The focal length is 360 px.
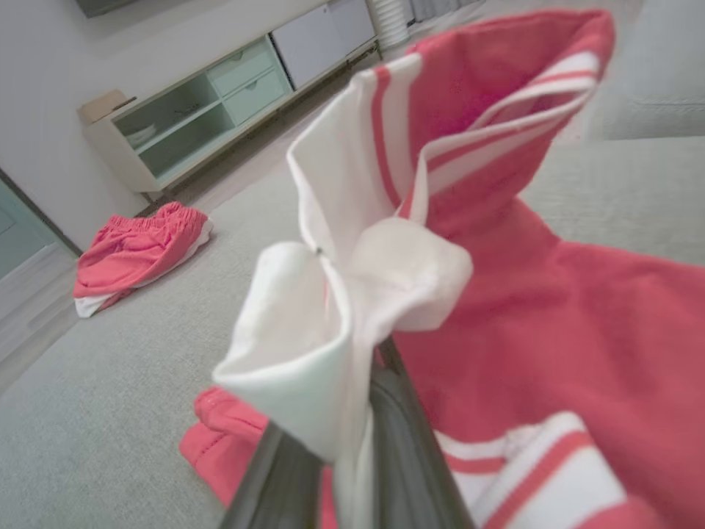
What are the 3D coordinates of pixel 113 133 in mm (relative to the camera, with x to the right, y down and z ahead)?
(-1049, -575, 1596)

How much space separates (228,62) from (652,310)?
220.1cm

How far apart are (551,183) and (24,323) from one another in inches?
81.24

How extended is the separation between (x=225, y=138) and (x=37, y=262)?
4.804 feet

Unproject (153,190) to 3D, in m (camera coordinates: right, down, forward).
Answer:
(-0.979, -0.361, 1.783)

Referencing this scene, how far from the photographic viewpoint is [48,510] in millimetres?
193

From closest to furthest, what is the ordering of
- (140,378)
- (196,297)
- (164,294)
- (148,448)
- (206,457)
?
(206,457) < (148,448) < (140,378) < (196,297) < (164,294)

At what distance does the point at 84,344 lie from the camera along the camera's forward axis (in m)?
0.33

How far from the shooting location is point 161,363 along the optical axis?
24.3 cm

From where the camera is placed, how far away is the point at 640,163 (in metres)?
0.22

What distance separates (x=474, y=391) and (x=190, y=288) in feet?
0.86

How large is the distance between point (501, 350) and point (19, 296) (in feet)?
8.25

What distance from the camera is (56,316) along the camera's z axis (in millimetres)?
1437

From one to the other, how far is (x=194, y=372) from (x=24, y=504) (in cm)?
14.1

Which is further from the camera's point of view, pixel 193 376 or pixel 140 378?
pixel 140 378

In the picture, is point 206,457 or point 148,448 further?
point 148,448

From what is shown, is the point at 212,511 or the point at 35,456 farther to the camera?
the point at 35,456

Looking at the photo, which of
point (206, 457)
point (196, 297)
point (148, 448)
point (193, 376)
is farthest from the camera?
point (196, 297)

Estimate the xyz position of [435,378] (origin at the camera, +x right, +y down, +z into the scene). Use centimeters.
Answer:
(3.1, 4.3, 13.5)

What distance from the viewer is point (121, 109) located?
1.60 meters

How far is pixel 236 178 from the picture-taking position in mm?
1877

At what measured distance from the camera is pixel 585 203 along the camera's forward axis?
200 millimetres

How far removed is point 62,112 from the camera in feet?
5.58
